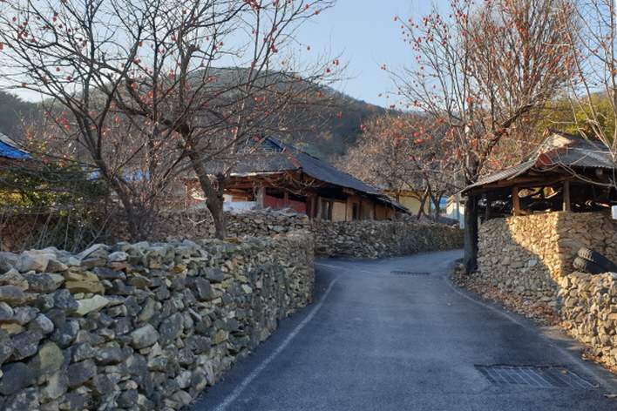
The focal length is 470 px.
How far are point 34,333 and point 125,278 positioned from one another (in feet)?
4.12

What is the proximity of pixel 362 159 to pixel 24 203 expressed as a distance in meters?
32.5

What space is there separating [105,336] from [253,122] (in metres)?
4.87

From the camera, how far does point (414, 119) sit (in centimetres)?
2703

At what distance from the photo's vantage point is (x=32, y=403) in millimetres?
3145

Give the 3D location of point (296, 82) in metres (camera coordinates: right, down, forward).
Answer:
(-0.21, -2.19, 8.42)

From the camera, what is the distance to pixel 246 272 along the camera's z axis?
7.78m

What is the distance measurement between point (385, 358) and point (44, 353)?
17.2 ft

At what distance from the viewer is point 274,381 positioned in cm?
617

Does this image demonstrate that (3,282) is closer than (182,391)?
Yes

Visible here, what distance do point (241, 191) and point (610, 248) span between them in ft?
50.3

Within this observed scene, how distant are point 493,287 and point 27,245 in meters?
12.0

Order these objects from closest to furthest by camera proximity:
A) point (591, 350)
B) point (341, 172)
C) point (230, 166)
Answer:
1. point (591, 350)
2. point (230, 166)
3. point (341, 172)

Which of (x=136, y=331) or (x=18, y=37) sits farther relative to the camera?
(x=18, y=37)

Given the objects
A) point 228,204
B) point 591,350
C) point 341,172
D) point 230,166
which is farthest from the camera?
point 341,172

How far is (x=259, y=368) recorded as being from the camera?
6.66m

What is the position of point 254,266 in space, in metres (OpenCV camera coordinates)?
(-0.95, 1.06, 8.27)

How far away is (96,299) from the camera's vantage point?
155 inches

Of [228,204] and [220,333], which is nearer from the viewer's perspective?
[220,333]

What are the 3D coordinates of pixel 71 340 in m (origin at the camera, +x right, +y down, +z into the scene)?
(-1.80, 1.02, 3.58)

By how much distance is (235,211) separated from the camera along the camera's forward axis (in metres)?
18.8

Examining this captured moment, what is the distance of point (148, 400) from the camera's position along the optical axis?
4383 millimetres

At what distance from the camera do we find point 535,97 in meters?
14.8
